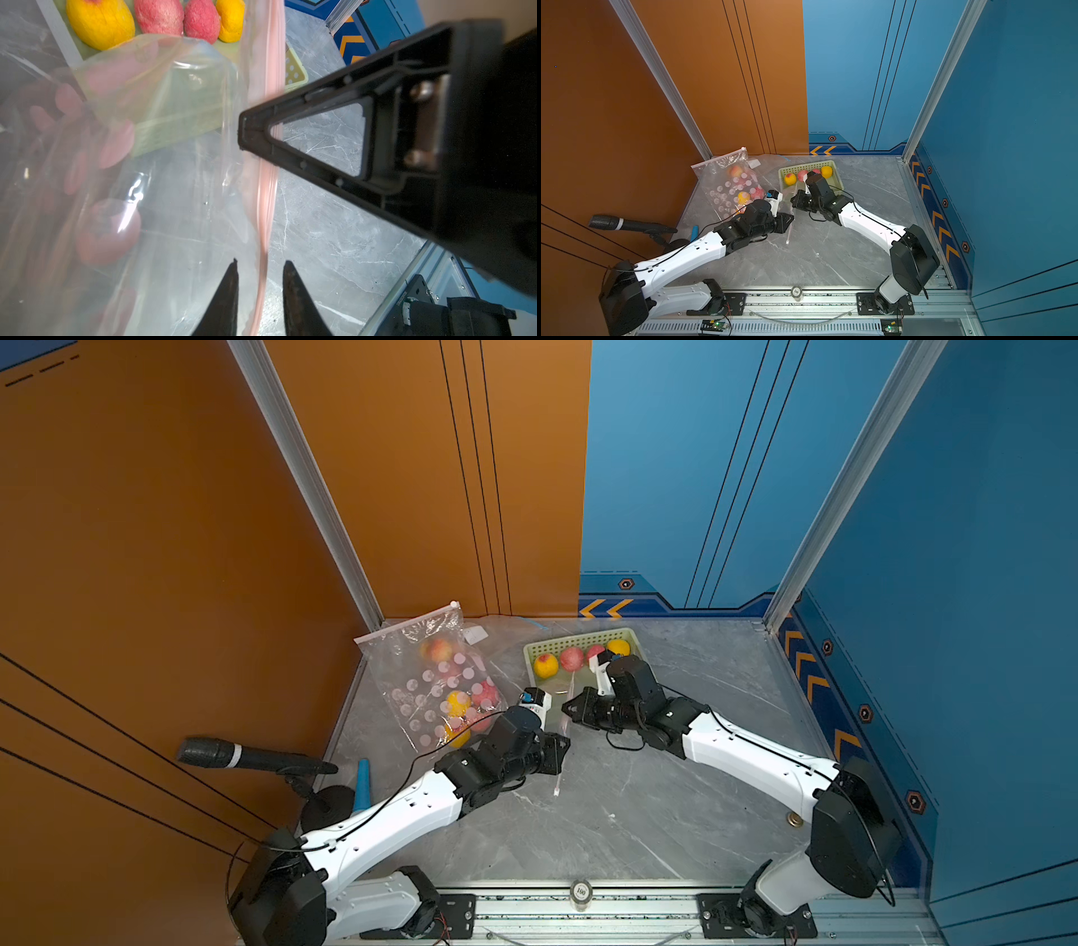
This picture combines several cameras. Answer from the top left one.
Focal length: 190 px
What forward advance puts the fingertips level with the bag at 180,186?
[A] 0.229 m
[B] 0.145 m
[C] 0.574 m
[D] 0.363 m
B
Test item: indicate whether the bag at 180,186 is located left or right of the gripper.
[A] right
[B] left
B
